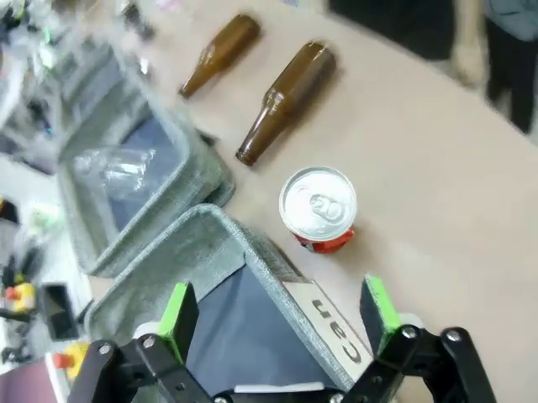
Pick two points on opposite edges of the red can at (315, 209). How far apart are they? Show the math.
True span ≈ 5.3 cm
Opposite edges: (279, 209), (356, 209)
Span in the image = 356 - 279 = 77 px
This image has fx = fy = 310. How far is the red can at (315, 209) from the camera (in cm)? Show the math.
Depth = focal length · true span / span in the image = 310 · 5.3 / 77 = 21.3 cm
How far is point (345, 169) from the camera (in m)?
0.34
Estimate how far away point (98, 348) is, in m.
0.09
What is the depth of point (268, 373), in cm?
27.7
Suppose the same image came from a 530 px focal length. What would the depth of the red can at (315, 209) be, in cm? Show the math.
Depth = focal length · true span / span in the image = 530 · 5.3 / 77 = 36.5 cm
